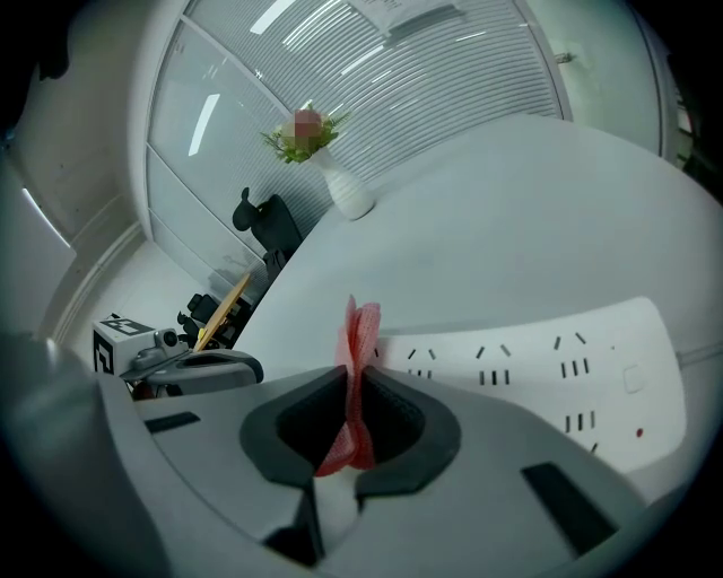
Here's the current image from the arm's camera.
The range offset of the cloth at <356, 374> beyond the point at <443, 397> is four centimetres.
Relative to the camera, the point at <463, 350> sits at a depth of nine centimetres.
A straight line from the point at <463, 350> to the cloth at <356, 374> would be seven centimetres long.
The distance from the point at <380, 264> to the point at <310, 289> is seventeen centimetres.
A string stretched from the point at <443, 397> to the point at <415, 320> would measure ten centimetres.
When the point at <310, 289> and the point at <415, 320> are compared by distance to the camera, the closer is the point at <415, 320>.
The depth at the point at <485, 241> is sixteen centimetres.
Out of the point at <380, 264> and the point at <227, 272>, the one further from the camera is the point at <227, 272>.
